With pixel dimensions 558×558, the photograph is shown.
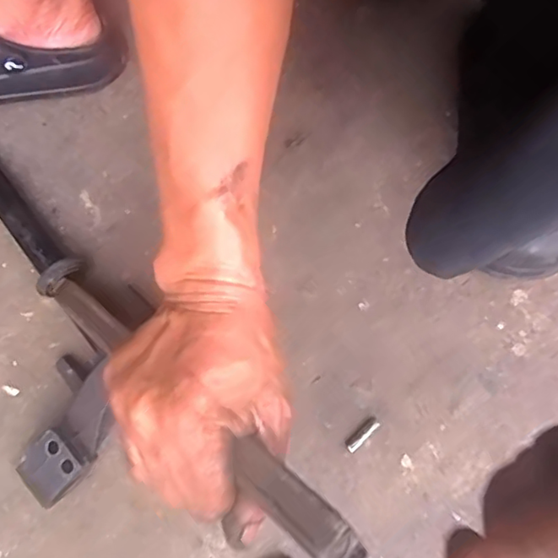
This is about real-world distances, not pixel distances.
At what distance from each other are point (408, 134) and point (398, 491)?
0.282 m

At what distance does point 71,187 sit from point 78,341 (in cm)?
13.1

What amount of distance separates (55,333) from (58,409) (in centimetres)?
5.6

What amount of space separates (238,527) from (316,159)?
1.022 feet

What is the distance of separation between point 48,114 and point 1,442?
10.75 inches

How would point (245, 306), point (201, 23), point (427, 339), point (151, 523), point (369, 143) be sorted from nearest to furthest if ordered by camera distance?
point (201, 23), point (245, 306), point (151, 523), point (427, 339), point (369, 143)

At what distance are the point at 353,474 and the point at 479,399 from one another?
0.106 metres

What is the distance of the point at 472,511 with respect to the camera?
1.360 ft

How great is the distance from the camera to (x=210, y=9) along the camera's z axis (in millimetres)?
247

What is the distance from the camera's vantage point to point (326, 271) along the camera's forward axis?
1.508 ft

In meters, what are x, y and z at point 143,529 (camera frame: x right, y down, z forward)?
(-0.092, 0.168, 0.396)

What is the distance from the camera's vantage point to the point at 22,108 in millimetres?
478

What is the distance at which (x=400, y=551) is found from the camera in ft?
1.331

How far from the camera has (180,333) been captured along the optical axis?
0.271 meters

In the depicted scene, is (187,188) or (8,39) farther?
(8,39)

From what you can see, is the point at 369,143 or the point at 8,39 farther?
the point at 369,143

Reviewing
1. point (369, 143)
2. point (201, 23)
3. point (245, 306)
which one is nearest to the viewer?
point (201, 23)

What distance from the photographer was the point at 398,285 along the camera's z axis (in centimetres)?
46.0

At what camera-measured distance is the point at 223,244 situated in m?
0.279

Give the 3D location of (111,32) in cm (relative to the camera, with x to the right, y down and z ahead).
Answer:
(-14.4, -21.3, 47.1)

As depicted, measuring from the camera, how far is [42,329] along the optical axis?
16.81 inches

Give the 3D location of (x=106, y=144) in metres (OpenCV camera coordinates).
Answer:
(-0.148, -0.115, 0.475)

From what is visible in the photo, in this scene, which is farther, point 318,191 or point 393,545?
point 318,191
